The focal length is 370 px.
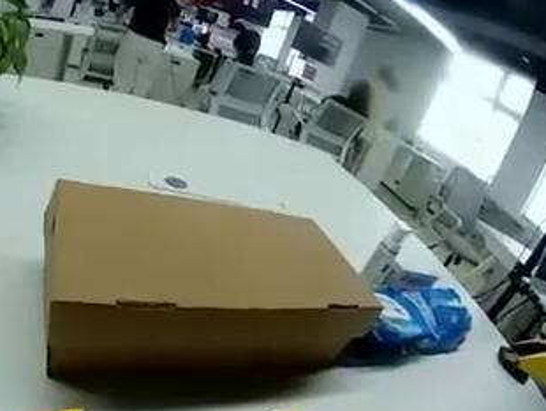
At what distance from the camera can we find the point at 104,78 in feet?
8.92

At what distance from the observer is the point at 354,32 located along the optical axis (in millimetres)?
5652

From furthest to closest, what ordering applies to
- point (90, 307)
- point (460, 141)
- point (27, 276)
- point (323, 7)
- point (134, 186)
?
point (323, 7) → point (460, 141) → point (134, 186) → point (27, 276) → point (90, 307)

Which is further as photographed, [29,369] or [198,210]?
[198,210]

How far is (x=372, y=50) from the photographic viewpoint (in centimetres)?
558.8

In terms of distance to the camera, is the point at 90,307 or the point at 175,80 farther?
the point at 175,80

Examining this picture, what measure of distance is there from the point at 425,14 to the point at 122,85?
156.00 inches

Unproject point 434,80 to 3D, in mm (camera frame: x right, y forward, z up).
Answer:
(2346, 4687, 1753)

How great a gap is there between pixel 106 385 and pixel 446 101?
519.4cm

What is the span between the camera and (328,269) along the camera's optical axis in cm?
36.1

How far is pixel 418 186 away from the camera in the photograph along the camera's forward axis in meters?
4.26

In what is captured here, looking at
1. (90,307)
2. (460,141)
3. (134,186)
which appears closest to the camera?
(90,307)

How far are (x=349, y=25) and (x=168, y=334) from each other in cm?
629.6

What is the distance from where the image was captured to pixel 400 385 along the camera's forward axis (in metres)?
0.40

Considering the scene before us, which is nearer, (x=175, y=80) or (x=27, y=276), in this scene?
(x=27, y=276)

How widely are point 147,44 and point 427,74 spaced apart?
12.925 ft

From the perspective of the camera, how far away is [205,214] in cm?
34.8

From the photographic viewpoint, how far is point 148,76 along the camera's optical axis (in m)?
2.67

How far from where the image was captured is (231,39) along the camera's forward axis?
10.108 ft

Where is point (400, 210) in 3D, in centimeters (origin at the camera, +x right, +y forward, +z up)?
(150.1, 415.7, -3.4)

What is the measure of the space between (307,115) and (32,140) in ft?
10.39

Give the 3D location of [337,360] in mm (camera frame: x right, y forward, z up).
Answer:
(79, 391, -170)

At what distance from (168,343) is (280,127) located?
3476 mm
